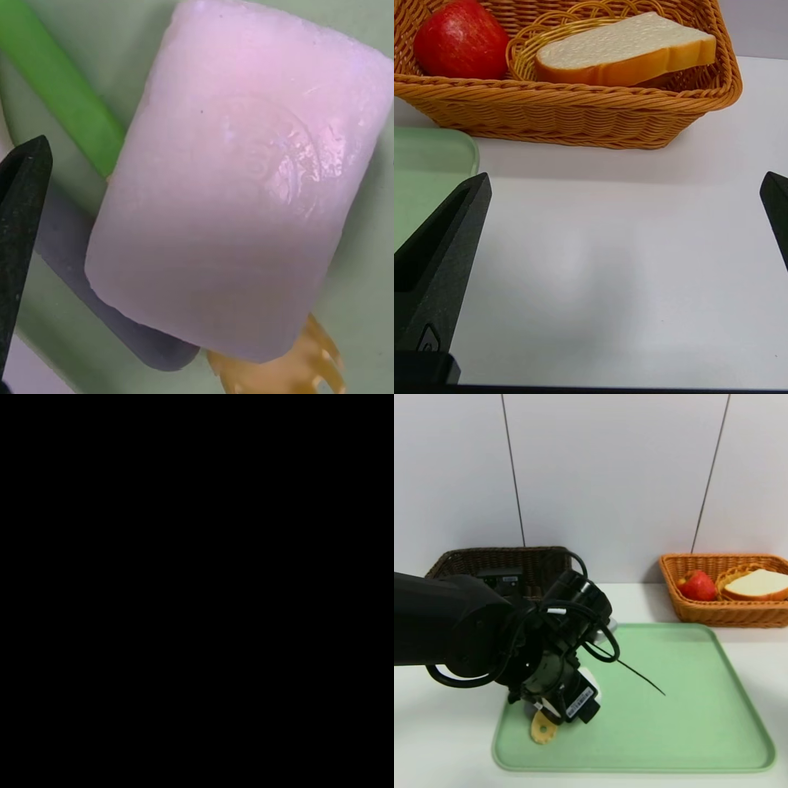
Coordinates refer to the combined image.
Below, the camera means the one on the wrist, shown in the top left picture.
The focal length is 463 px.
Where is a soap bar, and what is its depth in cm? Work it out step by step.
Pixel: (236, 173)
Opposite edges: (175, 335), (298, 17)
Apparent size = √((298 - 175)² + (335 - 17)²) = 341 px
Real size ≈ 8.4 cm
Distance from the camera = focal length × real size / apparent size = 463 × 8.4 / 341 = 11.4 cm
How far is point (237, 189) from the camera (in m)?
0.107
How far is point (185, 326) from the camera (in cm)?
11.7
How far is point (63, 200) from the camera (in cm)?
15.3
